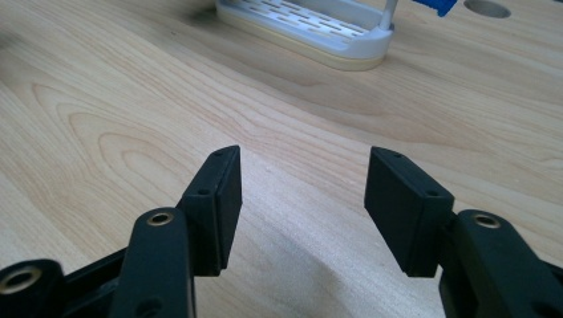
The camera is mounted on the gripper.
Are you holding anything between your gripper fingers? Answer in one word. No
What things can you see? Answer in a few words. A white rack, a blue object, a wooden table and black gripper fingers.
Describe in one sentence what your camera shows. Two open black gripper fingers are over a light wood-grain table, with a white slotted rack and part of a blue object near the top of the view.
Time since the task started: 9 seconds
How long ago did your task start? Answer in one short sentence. My task started 9 seconds ago.
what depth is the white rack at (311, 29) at around 23.8 cm
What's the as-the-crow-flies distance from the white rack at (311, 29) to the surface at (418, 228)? around 20.6 cm
